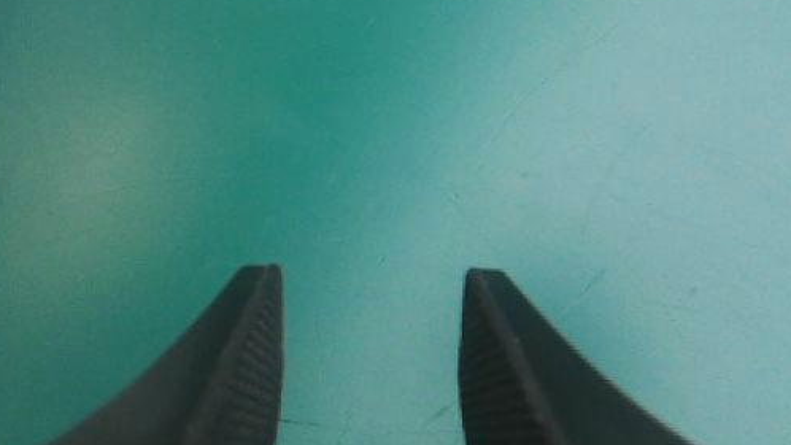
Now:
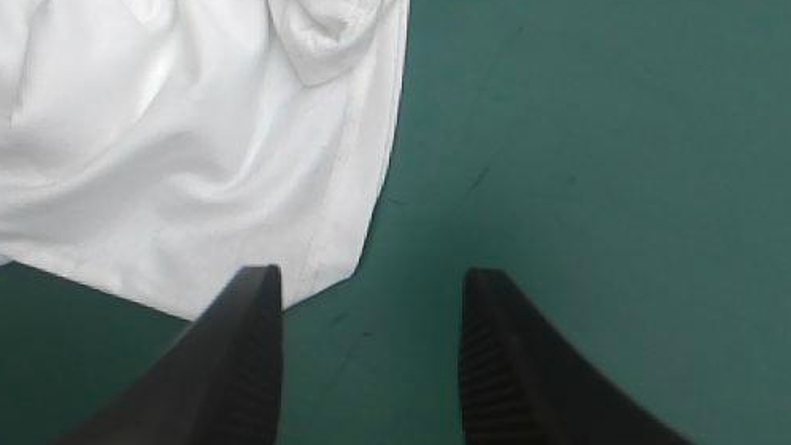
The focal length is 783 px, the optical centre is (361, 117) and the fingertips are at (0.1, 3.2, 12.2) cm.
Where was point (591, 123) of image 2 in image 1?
[717, 232]
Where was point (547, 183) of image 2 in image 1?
[666, 291]
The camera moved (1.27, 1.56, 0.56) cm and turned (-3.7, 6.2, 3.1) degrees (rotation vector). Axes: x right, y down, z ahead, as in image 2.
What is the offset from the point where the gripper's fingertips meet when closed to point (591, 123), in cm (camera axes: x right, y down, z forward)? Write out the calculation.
Same point in image 1: (717, 232)
Lens distortion: small
Without the rotation = (717, 232) rotated by (3.7, -6.2, -3.1) degrees = (621, 161)
Parallax in y = 161 - 123 = 38 px
Pixels from centre = 161 - 117 = 44 px
Depth = (focal length * move down - pixels from centre * move ahead) / parallax = (783 * 1.56 - 44 * 0.56) / 38 = (1221.48 - 24.64) / 38 = 1196.84 / 38 = 31.5 cm
Right of the camera = (x - centre x) * depth / focal length = (591 - 361) * 31.5 / 783 = 9.3 cm
Down from the camera = (y - centre y) * depth / focal length = (123 - 117) * 31.5 / 783 = 0.2 cm
From the fingertips = (right, down, depth) - fingertips = (9.3, 0.2, 31.5) - (0.1, 3.2, 12.2) = (9.2, -3.0, 19.3) cm
Would the fingertips close on that exact spot? no
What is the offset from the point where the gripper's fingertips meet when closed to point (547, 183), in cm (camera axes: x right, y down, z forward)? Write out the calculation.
Same point in image 1: (666, 291)
Lens distortion: small
Without the rotation = (666, 291) rotated by (3.7, -6.2, -3.1) degrees = (576, 220)
Parallax in y = 220 - 183 = 37 px
Pixels from centre = 220 - 117 = 103 px
Depth = (focal length * move down - pixels from centre * move ahead) / parallax = (783 * 1.56 - 103 * 0.56) / 37 = (1221.48 - 57.68) / 37 = 1163.8 / 37 = 31.5 cm
Right of the camera = (x - centre x) * depth / focal length = (547 - 361) * 31.5 / 783 = 7.5 cm
Down from the camera = (y - centre y) * depth / focal length = (183 - 117) * 31.5 / 783 = 2.7 cm
From the fingertips = (right, down, depth) - fingertips = (7.5, 2.7, 31.5) - (0.1, 3.2, 12.2) = (7.4, -0.5, 19.3) cm
Would the fingertips close on that exact spot? no
